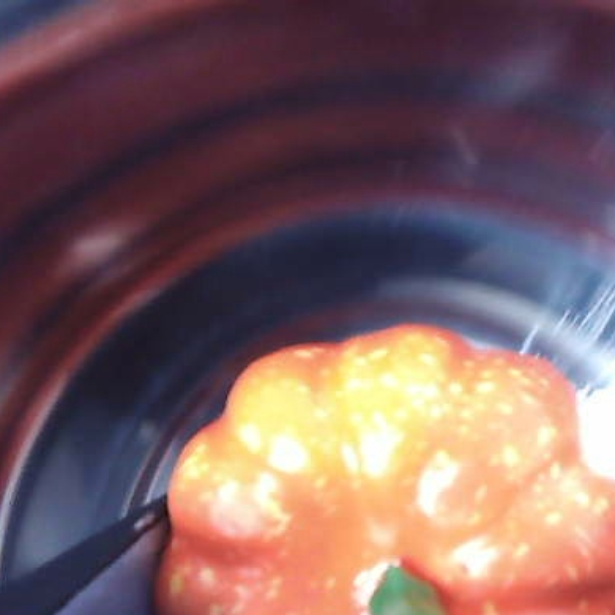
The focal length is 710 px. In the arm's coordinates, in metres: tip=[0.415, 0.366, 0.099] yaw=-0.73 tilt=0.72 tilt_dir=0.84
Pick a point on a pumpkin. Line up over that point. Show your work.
Pumpkin: pixel (402, 503)
Spot straight below the gripper: (398, 513)
Gap right in the picture ≈ 0.001 m
Gap up in the picture ≈ -0.004 m
Picture right, in the arm's axes = (cos(yaw), sin(yaw)) = (cos(-0.73), sin(-0.73)) = (0.745, -0.667)
Picture up, in the arm's axes = (-sin(yaw), cos(yaw)) = (0.667, 0.745)
Move = gap right * picture right + gap up * picture up = 0.001 * (0.745, -0.667) + (-0.004) * (0.667, 0.745) = (-0.002, -0.004) m
New position = tip + move = (0.415, 0.366) + (-0.002, -0.004) = (0.413, 0.362) m
Distance to move = sqrt((-0.002)^2 + (-0.004)^2) = 0.004 m
Lined up to begin with (within 0.02 m)? 0.004 < 0.02, so yes
